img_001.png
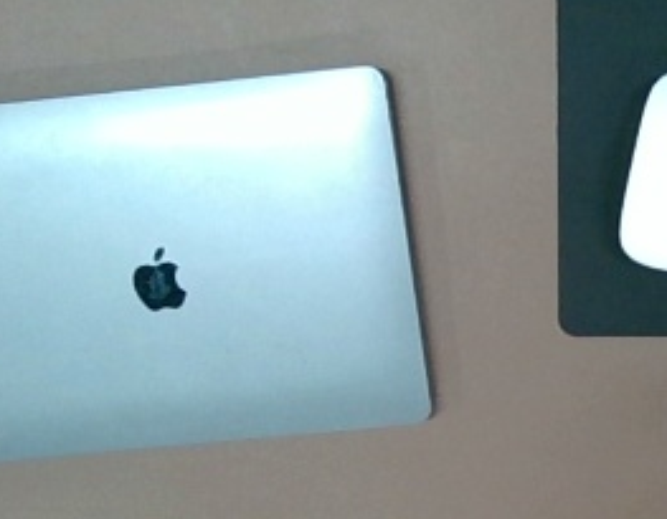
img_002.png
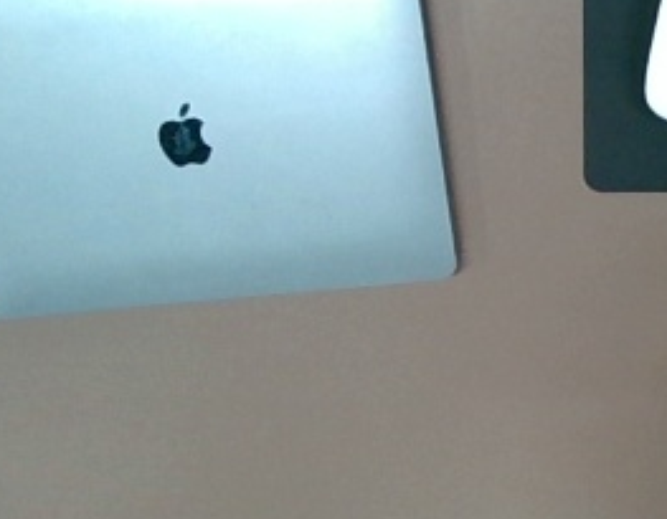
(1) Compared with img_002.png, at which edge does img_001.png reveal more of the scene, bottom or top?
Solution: top
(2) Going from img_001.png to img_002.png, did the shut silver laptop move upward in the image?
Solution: yes
